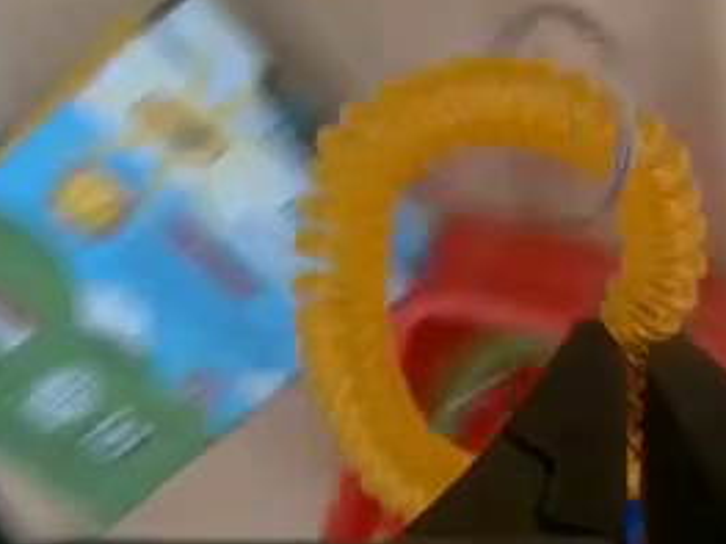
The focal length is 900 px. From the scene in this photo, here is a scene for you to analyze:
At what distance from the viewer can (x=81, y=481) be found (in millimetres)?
220

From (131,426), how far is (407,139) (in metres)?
0.135

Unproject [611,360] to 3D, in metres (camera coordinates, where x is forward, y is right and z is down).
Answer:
(0.089, 0.025, 0.009)

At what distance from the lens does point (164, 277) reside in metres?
0.190

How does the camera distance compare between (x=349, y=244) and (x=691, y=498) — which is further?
(x=349, y=244)

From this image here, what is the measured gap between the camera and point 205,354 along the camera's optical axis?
0.654 ft

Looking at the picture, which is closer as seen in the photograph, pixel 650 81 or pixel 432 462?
pixel 432 462

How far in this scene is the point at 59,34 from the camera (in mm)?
195

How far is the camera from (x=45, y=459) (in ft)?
0.710

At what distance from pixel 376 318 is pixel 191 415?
0.382 feet

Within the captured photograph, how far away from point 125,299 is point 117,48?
0.168 feet

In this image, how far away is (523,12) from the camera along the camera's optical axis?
184 millimetres

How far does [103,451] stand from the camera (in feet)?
0.703

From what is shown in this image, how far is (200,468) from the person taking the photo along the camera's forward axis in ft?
0.834

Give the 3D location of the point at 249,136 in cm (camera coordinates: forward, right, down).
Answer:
(17.3, -2.0, -2.5)

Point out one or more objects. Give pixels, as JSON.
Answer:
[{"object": "yellow coiled plastic ring", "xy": [495, 272]}]

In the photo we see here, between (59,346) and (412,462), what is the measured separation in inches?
4.71
